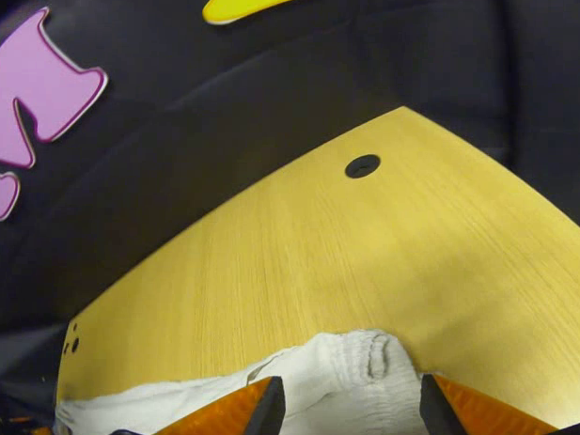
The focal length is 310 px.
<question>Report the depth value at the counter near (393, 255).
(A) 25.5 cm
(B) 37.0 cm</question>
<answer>A</answer>
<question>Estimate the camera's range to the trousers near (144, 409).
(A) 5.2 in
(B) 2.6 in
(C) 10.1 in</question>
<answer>C</answer>
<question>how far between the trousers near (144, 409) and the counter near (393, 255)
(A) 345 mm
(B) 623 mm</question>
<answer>A</answer>
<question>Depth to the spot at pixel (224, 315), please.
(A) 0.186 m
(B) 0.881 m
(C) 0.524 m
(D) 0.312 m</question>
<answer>D</answer>
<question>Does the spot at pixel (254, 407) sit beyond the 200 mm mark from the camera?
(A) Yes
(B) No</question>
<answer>B</answer>
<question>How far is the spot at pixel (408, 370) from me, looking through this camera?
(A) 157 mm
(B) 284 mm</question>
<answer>A</answer>
